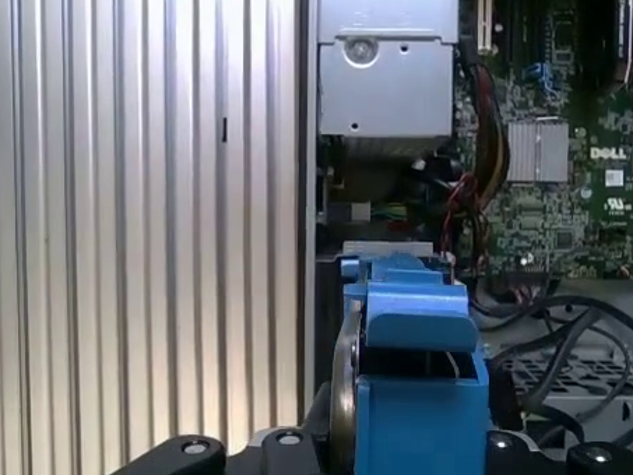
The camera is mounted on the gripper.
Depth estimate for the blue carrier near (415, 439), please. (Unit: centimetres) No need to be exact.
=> Approx. 10 centimetres.
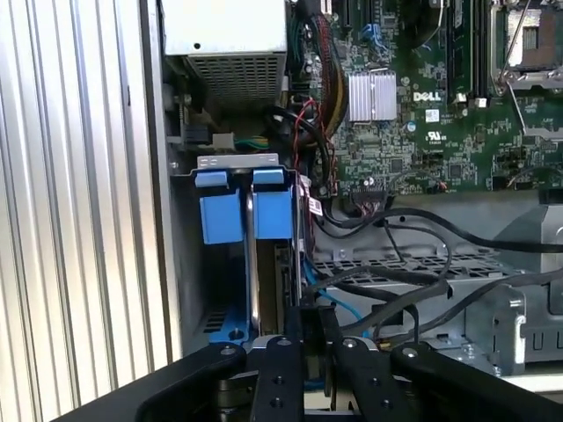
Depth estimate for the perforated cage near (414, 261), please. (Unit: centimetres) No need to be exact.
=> Approx. 32 centimetres.
